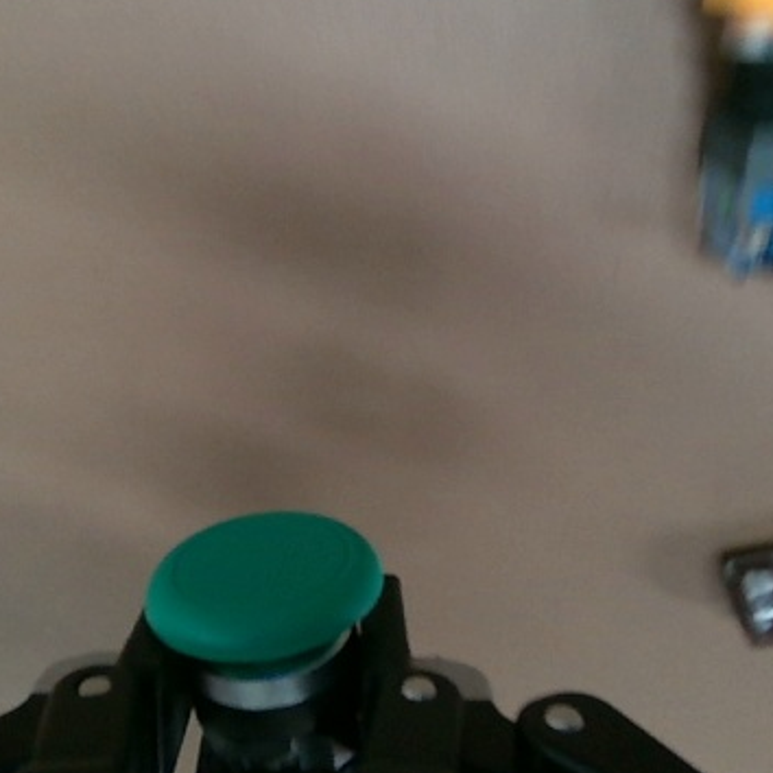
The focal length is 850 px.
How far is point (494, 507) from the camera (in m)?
0.30
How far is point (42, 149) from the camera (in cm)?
26.4
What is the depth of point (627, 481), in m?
0.29
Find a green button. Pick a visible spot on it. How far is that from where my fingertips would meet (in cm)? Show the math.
Where the fingertips would meet: at (283, 627), depth: about 16.4 cm
Green button: at (263, 588), depth: about 13.8 cm
Forward = object depth - fingertip depth = 13.8 - 16.4 = -2.6 cm
Right of the fingertips: about -0.2 cm
Down from the fingertips: about -1.6 cm
Total distance = sqrt(forward^2 + right^2 + down^2) = sqrt((-2.6)^2 + (-0.2)^2 + (-1.6)^2) = 3.1 cm
